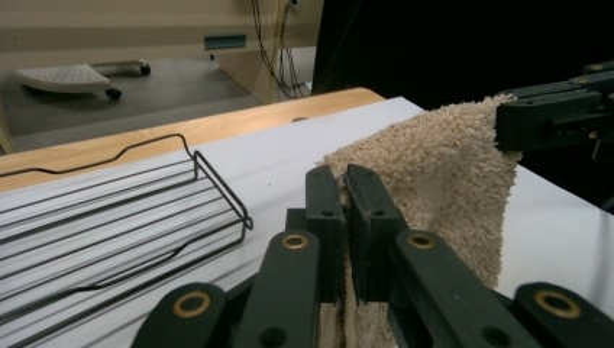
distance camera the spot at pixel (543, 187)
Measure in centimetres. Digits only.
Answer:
49.3
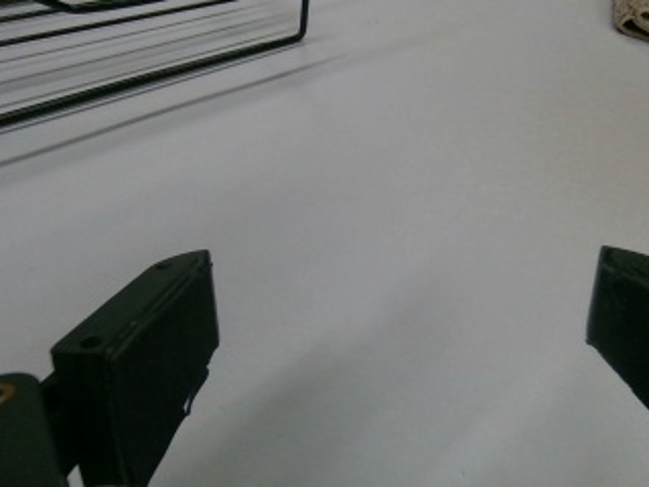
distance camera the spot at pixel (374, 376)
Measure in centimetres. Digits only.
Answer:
14.1
